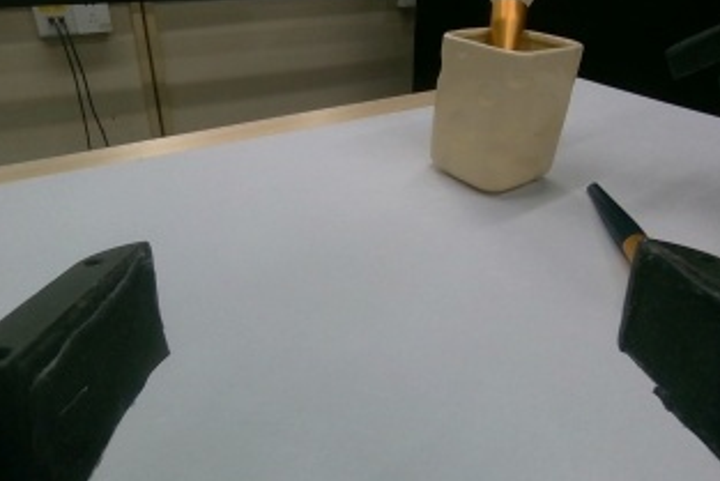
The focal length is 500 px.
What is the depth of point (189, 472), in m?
0.188
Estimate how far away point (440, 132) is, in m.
0.398
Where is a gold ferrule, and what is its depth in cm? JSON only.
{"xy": [507, 21], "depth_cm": 38.3}
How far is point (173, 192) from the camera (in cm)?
37.6
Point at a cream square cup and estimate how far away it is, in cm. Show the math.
Position in the image: (504, 88)
Endpoints: (481, 189), (512, 50)
Size in pixels = √((512 − 481)² + (189 − 50)²) = 142 px
Actual size ≈ 10.3 cm
Distance = focal length × actual size ÷ size in pixels = 500 × 10.3 ÷ 142 = 36.3 cm
